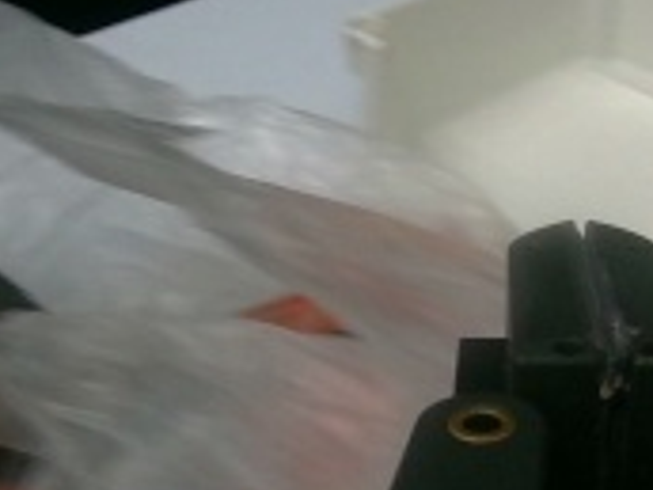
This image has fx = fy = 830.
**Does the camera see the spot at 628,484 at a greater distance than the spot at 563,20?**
No

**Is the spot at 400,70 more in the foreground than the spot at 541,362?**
No

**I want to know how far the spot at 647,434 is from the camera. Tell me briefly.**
Around 2.9 in.

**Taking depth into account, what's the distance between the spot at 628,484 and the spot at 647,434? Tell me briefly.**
It comes to 0.2 in.

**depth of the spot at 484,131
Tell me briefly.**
17.8 in.

